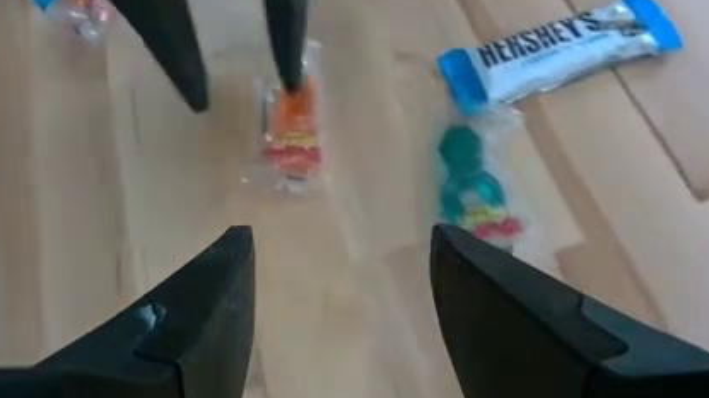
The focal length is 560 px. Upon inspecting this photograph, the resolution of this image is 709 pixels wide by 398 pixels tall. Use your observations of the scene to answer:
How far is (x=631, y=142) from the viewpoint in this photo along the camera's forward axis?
0.754 ft

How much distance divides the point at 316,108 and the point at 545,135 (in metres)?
0.098

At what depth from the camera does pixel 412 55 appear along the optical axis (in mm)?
256

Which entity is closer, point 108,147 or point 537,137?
point 537,137

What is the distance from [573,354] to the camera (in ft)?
0.220

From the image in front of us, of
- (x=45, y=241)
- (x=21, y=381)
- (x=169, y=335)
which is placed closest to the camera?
(x=21, y=381)

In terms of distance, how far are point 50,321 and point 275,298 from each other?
0.328ft

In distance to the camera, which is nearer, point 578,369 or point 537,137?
point 578,369

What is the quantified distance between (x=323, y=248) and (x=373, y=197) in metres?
0.030

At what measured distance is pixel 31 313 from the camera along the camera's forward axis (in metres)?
0.234

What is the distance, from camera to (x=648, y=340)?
0.069 meters

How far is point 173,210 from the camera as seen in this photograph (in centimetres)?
24.3

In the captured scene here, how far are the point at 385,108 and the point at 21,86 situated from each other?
0.639 ft

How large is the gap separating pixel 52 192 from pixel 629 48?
0.264 meters

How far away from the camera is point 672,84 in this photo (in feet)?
0.775

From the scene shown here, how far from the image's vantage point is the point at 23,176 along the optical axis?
0.848ft

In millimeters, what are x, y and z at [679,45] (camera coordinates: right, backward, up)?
(133, -236, 64)

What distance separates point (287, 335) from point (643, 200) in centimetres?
14.5

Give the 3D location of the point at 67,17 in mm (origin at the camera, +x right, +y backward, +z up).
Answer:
(-156, -283, 98)

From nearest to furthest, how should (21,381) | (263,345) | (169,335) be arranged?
(21,381) → (169,335) → (263,345)

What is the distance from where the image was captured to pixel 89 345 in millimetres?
60

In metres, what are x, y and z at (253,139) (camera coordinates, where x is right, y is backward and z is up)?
(-0.046, -0.250, 0.028)

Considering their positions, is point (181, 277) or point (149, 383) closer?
point (149, 383)
